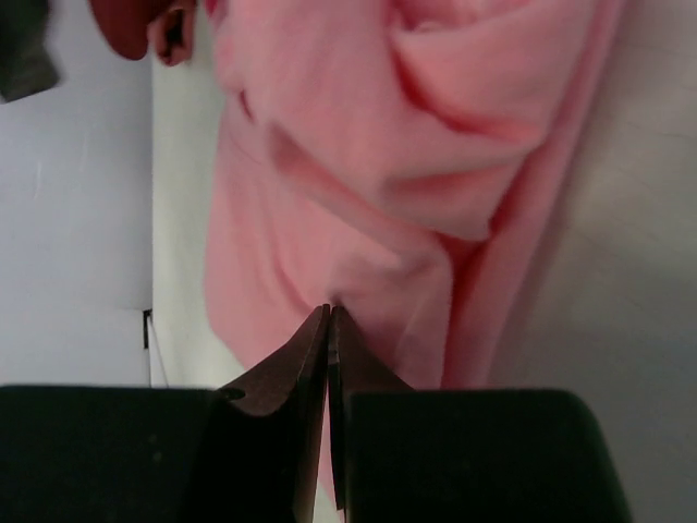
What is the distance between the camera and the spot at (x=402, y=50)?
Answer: 0.109 meters.
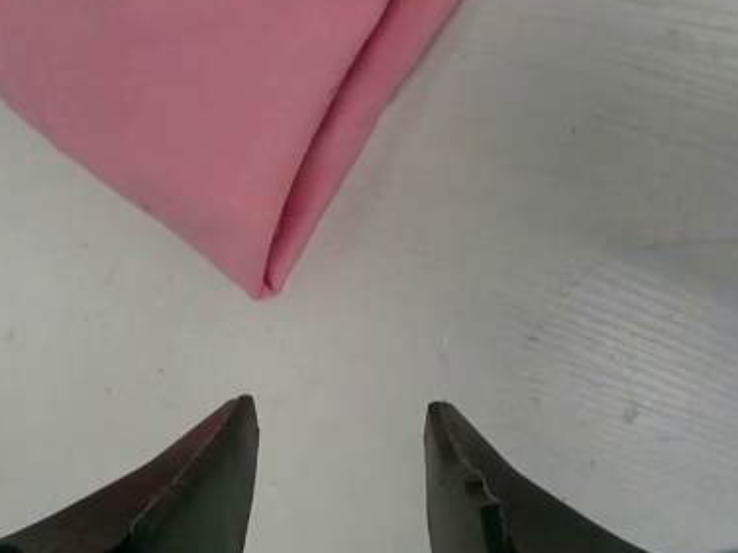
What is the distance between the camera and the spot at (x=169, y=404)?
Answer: 0.340 meters.
